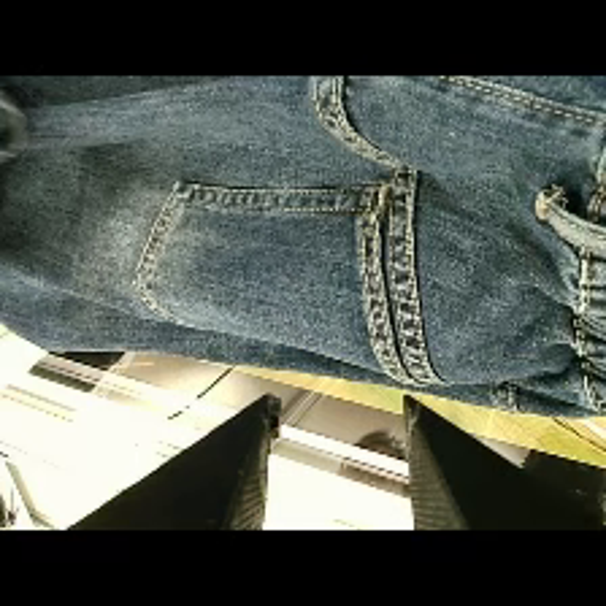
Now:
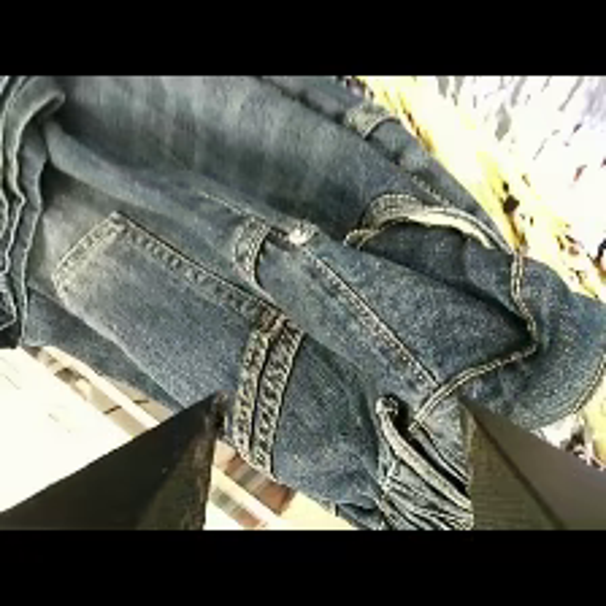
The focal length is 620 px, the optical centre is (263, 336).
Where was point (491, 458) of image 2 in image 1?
on the gripper
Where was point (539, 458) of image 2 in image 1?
on the gripper
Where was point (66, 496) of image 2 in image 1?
on the gripper
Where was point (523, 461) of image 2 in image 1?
on the gripper
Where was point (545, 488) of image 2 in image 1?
on the gripper
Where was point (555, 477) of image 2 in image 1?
on the gripper
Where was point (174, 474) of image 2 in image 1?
on the gripper
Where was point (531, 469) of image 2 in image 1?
on the gripper
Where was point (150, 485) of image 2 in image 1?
on the gripper
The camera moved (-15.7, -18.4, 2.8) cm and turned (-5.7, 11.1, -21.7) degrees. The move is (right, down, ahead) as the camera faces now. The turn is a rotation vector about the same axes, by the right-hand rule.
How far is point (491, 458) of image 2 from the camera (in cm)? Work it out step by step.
Match in image 1: it moves with the camera, so can't triangulate
Estimated depth ≈ 13.7 cm
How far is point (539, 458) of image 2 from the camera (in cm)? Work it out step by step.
Match in image 1: it moves with the camera, so can't triangulate
Estimated depth ≈ 12.4 cm
